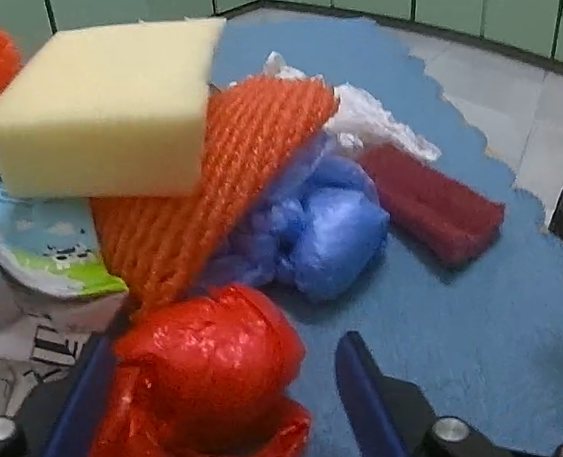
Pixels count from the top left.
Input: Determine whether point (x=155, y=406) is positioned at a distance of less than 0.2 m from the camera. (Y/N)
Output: Y
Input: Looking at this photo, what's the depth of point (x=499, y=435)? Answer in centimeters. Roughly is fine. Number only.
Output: 13
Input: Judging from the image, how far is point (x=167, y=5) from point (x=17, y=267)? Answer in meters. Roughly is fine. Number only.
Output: 2.17
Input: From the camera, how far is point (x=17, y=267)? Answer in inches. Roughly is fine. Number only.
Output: 4
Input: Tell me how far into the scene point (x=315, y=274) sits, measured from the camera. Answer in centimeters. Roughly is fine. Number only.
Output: 17
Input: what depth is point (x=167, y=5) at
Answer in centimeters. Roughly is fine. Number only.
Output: 194
